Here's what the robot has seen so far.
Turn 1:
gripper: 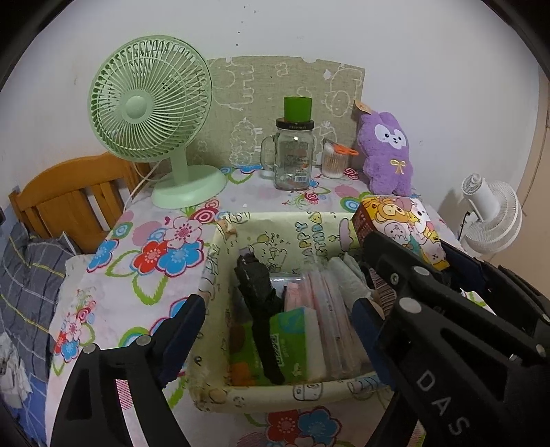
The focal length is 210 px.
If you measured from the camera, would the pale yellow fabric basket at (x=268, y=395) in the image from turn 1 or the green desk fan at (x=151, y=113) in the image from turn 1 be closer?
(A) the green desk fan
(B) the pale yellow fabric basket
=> (B)
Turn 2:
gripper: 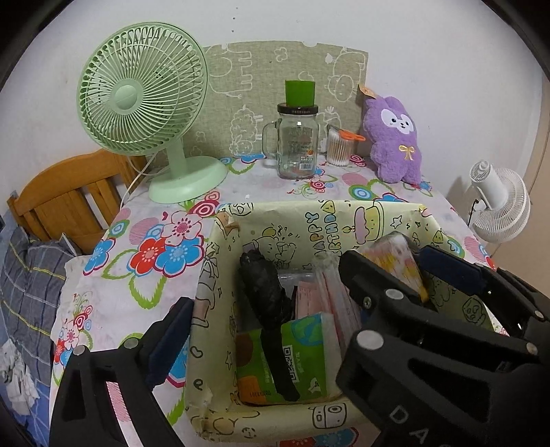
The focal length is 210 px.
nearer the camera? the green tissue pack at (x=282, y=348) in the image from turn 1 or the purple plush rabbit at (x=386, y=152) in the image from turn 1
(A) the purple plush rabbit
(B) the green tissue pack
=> (B)
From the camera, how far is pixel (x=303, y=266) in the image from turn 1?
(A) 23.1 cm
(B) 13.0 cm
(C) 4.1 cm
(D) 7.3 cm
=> (A)
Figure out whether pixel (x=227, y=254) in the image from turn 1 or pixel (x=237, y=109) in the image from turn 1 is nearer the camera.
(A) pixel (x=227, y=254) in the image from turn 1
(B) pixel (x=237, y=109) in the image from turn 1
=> (A)
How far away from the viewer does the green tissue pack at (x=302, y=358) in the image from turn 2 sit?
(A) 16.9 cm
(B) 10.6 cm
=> (B)
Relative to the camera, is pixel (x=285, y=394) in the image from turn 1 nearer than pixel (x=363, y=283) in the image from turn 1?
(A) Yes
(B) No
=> (A)
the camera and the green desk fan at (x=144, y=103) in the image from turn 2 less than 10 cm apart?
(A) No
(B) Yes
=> (A)
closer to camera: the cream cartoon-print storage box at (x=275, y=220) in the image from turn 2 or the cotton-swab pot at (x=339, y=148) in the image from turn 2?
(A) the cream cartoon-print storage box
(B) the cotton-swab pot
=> (A)
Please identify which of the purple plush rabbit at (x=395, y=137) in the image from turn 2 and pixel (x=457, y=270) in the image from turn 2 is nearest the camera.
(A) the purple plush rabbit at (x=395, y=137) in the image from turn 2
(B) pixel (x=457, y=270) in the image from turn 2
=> (B)
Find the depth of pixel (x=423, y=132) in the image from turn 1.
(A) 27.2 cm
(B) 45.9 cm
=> (B)
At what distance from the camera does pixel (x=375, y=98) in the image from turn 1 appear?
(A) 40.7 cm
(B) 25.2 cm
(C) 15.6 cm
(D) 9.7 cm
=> (A)
